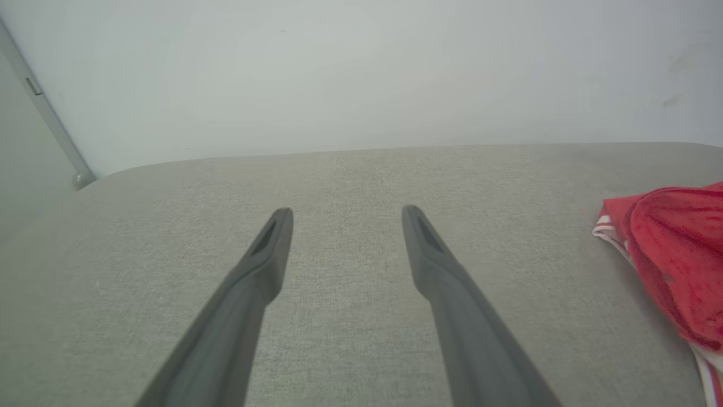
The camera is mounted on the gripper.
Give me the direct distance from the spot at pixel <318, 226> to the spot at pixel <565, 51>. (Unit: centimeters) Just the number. 61.2
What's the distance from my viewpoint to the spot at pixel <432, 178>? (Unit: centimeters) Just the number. 34.1
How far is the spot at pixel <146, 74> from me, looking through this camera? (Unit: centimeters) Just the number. 55.1
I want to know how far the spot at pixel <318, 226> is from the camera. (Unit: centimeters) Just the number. 27.1
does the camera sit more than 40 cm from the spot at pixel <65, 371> no
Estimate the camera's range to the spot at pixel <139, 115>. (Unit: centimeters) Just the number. 60.1
